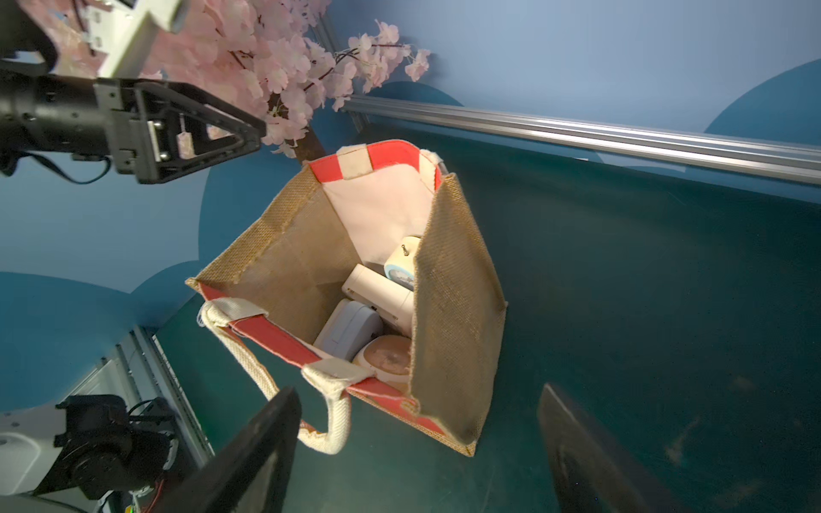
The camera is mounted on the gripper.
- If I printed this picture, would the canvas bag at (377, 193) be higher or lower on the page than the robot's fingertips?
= higher
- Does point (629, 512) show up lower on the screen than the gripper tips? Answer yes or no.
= yes
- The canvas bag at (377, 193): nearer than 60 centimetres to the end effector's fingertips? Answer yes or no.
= yes
